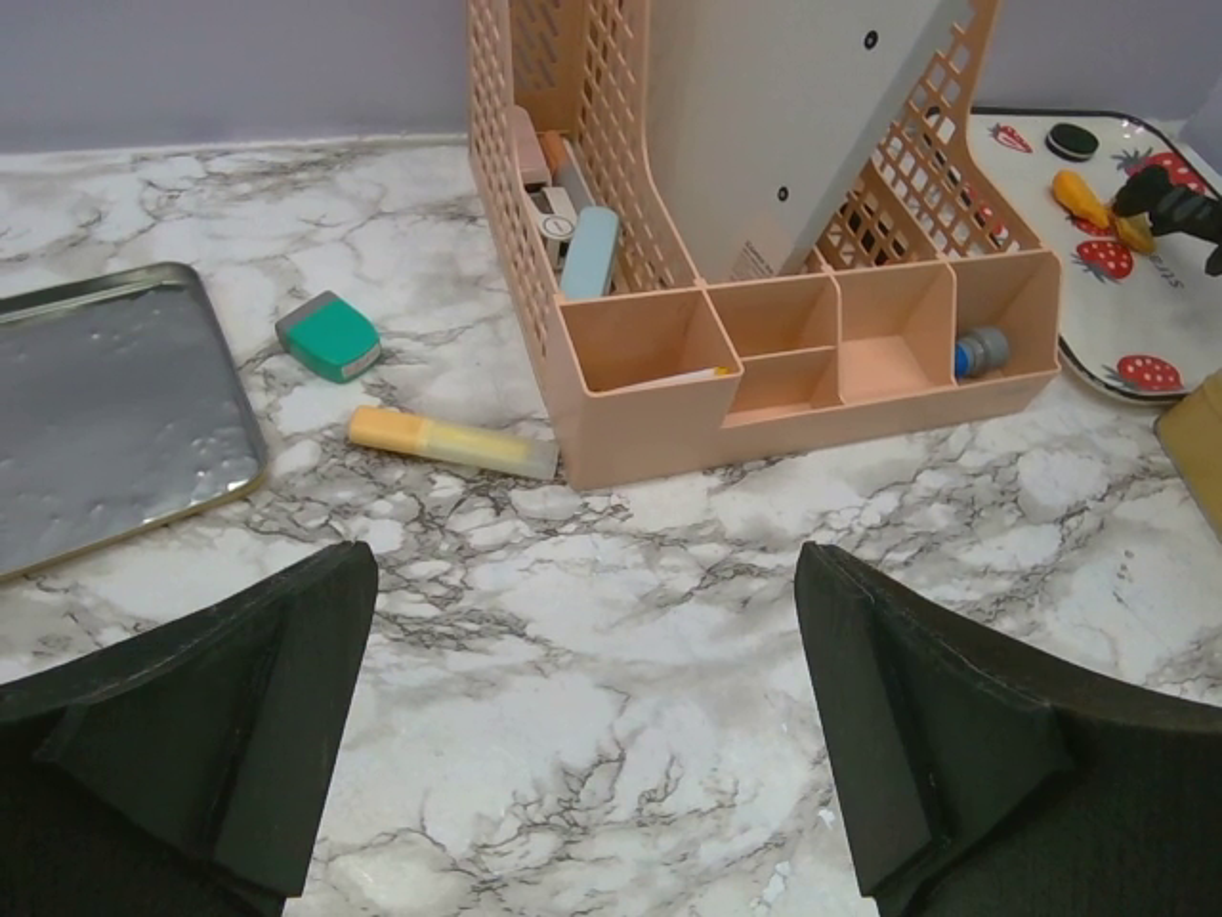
Swinging the camera left or right: which one points it more away from the teal eraser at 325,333?
right
Suppose a robot drags the strawberry tray at 1138,316 a little to the right. Relative to the image, is that away from the centre or toward the centre?
away from the centre
One statement says the teal eraser is right of the image centre; another says it is left. Which should be rejected, the first or the second?
the first
